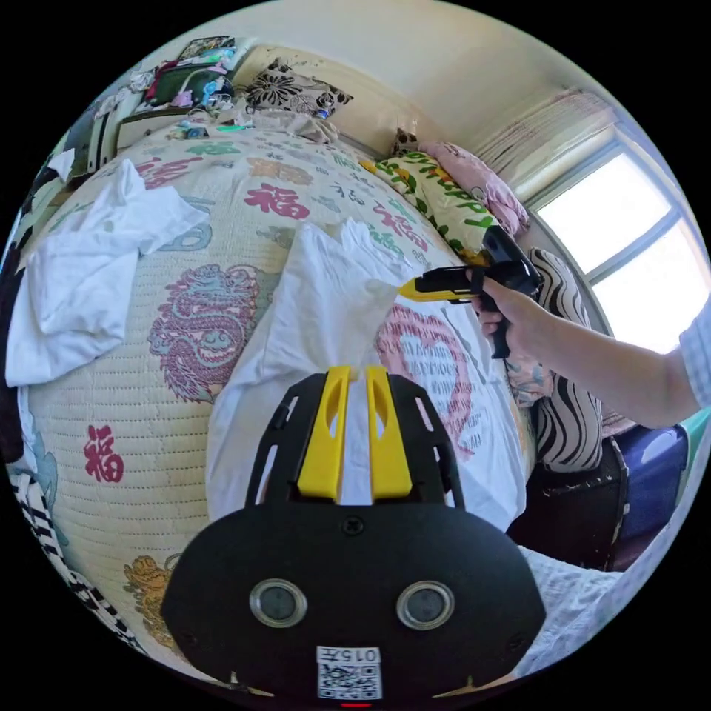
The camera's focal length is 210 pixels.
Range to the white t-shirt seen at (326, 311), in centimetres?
About 23.5 centimetres.

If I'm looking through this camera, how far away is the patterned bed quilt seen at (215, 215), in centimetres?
About 21.1 centimetres.

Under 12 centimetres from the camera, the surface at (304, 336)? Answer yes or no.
No.

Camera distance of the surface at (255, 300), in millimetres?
About 201 millimetres.

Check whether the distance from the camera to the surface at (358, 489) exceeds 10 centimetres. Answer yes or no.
Yes.

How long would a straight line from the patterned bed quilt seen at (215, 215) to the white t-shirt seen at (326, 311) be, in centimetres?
About 23.3 centimetres.

